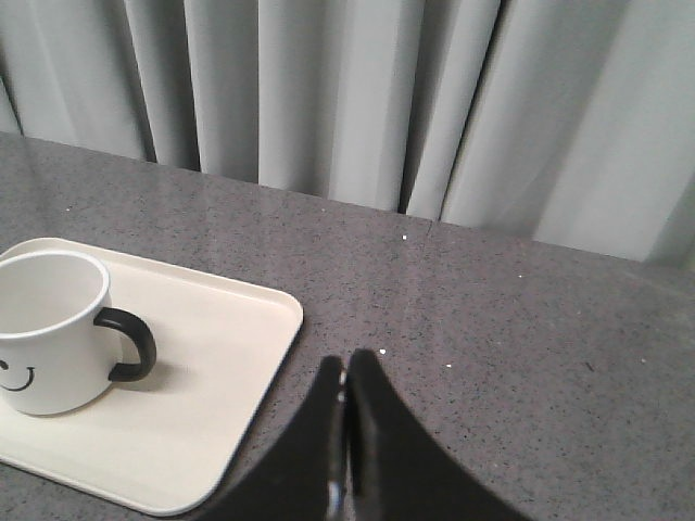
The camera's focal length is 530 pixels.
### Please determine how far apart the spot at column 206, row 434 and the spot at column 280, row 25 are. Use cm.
Around 42.2 cm.

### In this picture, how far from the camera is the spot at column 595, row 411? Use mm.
Close to 431 mm.

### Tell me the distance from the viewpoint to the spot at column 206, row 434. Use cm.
I'd say 38.4 cm.

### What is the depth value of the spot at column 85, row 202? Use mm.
Approximately 628 mm.

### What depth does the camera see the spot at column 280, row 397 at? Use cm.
I'd say 41.7 cm.

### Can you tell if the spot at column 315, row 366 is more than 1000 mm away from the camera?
Nope.

